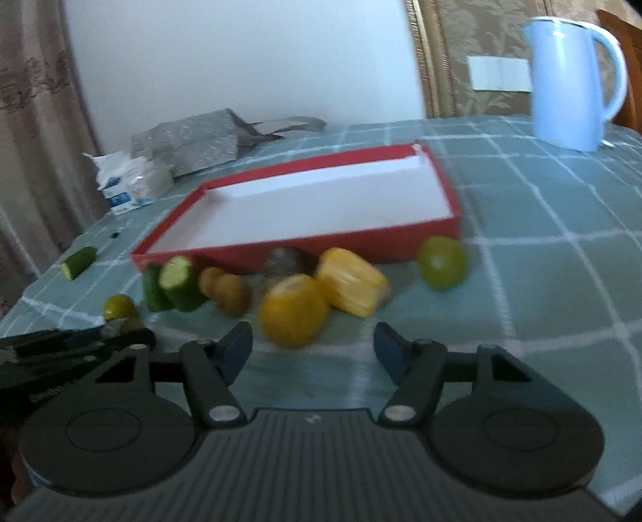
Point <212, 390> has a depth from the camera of 65 millimetres.
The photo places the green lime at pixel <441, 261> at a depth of 178 millimetres.
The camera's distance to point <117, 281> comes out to 317 millimetres.
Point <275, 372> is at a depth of 170 millimetres.
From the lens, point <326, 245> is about 223 millimetres away.
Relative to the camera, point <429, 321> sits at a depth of 174 millimetres.
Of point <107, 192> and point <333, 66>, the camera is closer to point <107, 192>.
